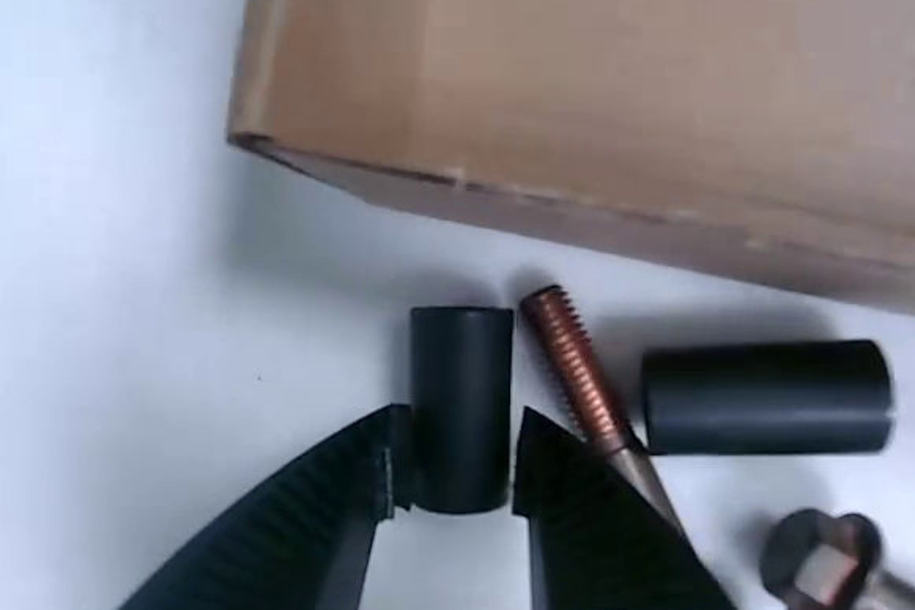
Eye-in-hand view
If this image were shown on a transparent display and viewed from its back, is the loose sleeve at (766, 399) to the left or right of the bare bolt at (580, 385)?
left

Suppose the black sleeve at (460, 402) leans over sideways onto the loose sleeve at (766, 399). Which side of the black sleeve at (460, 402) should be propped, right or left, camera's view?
right

